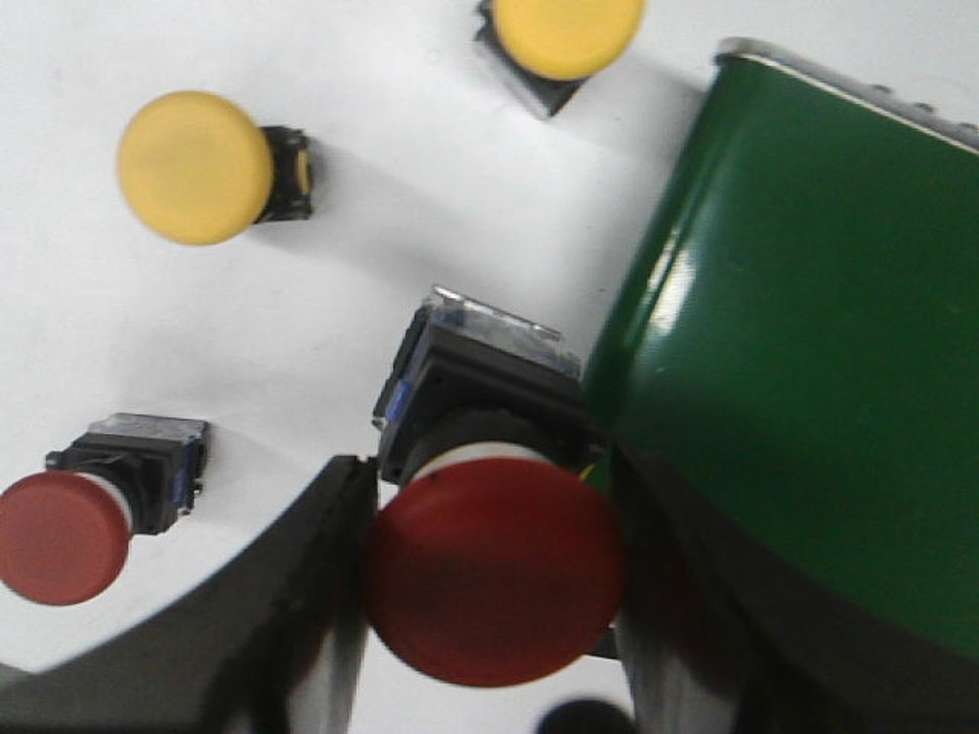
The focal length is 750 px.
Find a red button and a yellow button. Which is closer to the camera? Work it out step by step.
Red button: pixel (494, 561), depth ≈ 10.4 cm
Yellow button: pixel (195, 161), depth ≈ 19.1 cm
Depths: 10.4 < 19.1
Closer to the camera: red button
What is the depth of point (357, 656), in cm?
11.3
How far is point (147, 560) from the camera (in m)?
0.288
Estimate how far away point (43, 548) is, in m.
0.206
